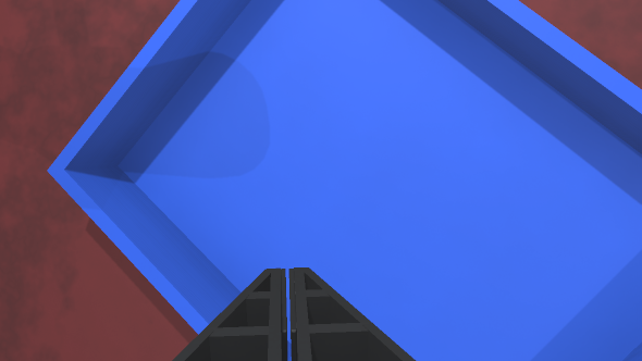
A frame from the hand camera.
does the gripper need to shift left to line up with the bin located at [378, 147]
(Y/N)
N

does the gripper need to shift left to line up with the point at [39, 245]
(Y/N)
Y

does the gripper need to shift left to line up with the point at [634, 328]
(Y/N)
N

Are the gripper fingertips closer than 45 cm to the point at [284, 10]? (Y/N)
Y

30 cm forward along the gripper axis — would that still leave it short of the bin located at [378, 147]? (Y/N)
N

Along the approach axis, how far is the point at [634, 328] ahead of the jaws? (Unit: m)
0.082 m

